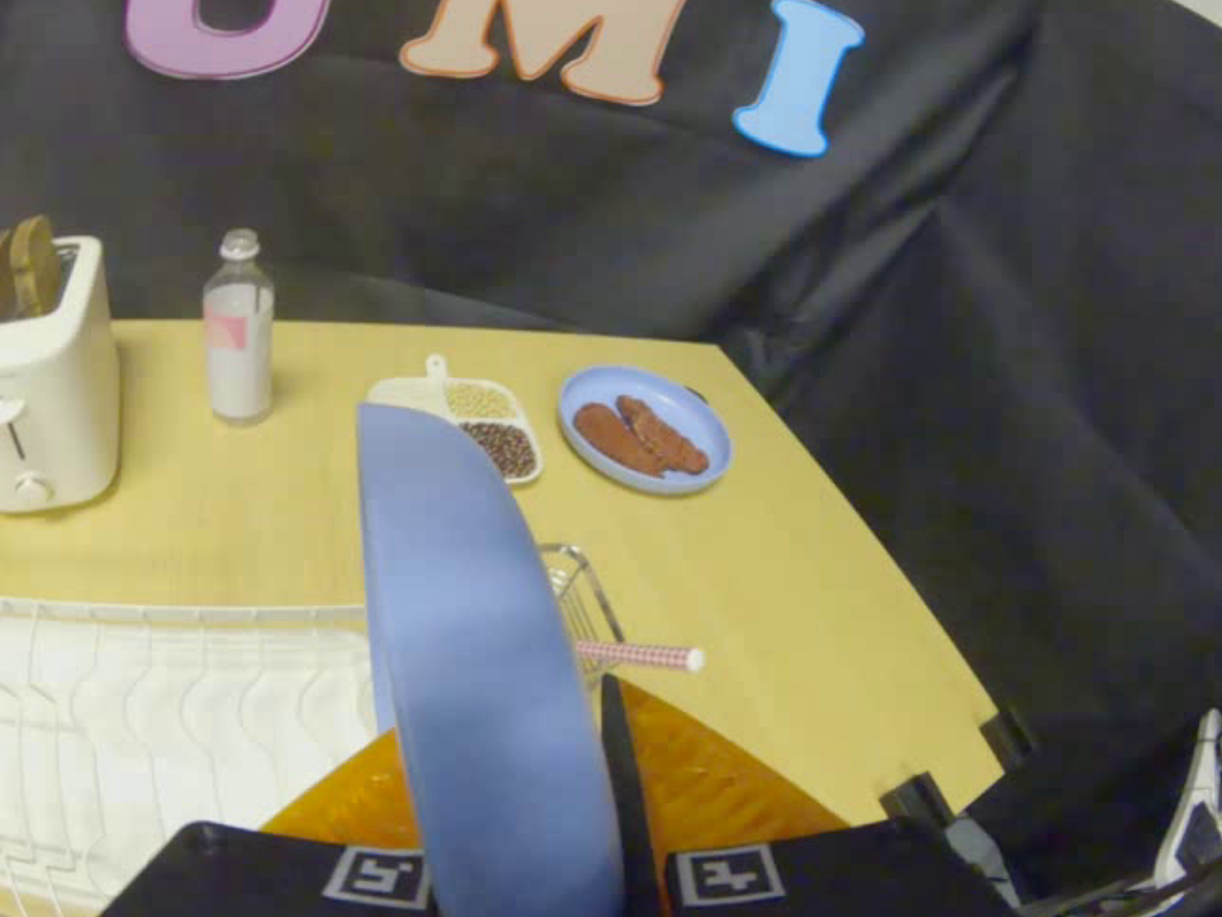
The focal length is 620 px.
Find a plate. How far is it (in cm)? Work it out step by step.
Pixel: (600, 382)
Endpoints: (560, 397), (727, 464)
Apparent size = sqrt((727 - 560)^2 + (464 - 397)^2) = 180 px
Real size: about 21.3 cm
Distance from the camera = focal length * real size / apparent size = 620 * 21.3 / 180 = 73.4 cm
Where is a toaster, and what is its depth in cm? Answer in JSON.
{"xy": [27, 388], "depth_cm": 29.2}
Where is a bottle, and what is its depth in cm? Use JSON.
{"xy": [238, 297], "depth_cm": 44.6}
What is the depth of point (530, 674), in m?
0.09
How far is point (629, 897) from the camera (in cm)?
6.3
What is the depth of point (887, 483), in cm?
109.5
